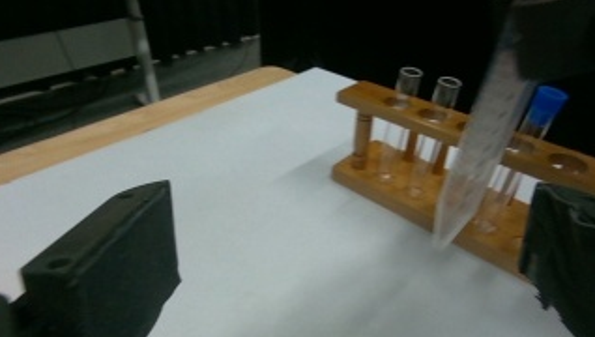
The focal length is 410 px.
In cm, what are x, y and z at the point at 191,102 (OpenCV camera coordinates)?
(-14.0, -8.8, 54.8)

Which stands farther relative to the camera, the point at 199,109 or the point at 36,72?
the point at 36,72

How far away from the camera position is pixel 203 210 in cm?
33.4

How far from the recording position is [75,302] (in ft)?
0.20

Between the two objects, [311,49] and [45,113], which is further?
[45,113]

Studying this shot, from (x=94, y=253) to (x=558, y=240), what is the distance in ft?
0.29

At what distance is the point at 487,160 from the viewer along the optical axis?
0.15 meters

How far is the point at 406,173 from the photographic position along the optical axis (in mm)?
354

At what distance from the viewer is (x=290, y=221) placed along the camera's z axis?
1.061 ft

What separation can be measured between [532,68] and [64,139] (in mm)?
480

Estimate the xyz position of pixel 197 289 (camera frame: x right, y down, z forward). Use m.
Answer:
(-0.066, 0.080, 0.268)

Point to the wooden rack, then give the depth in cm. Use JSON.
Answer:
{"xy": [401, 191], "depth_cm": 33.2}

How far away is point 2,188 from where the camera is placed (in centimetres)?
35.8

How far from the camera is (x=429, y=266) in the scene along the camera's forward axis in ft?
0.93

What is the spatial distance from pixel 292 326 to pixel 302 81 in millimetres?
377

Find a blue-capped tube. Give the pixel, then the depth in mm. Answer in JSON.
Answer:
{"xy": [545, 107], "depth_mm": 235}

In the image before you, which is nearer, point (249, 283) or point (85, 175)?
point (249, 283)

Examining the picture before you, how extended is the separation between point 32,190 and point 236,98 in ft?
0.79

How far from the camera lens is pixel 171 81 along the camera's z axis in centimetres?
211.1
